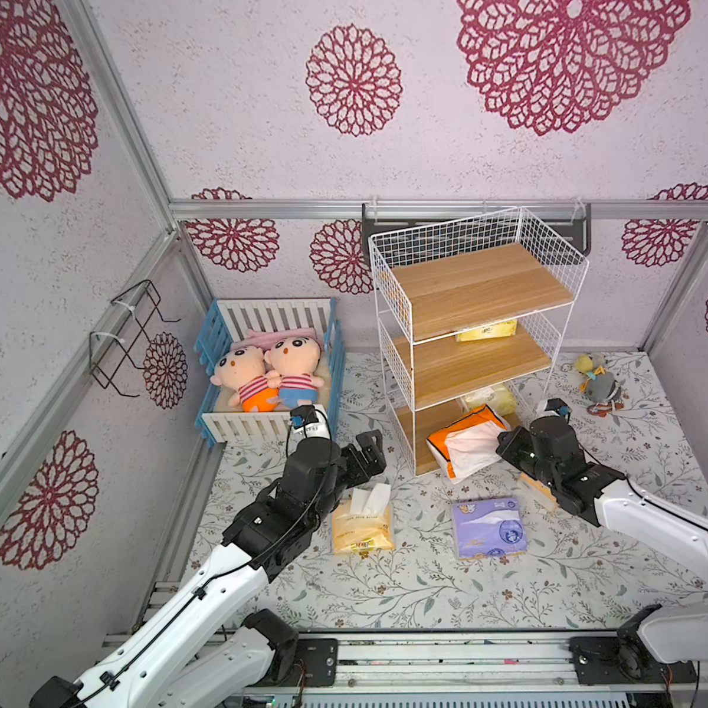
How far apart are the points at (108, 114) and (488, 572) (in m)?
1.10
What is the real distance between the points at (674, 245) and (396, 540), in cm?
94.1
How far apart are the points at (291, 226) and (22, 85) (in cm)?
46.8
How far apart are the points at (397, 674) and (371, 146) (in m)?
0.98
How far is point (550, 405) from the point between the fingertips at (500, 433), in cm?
12.7
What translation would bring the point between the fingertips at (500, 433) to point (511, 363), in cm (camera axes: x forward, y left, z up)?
-1.7, -2.0, 14.1
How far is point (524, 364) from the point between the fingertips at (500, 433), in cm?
14.7
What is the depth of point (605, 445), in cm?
104.8
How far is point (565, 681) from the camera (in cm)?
74.2
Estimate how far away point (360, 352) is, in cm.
124.4
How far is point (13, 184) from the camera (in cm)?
60.4
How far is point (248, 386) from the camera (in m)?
1.01
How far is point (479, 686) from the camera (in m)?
0.74
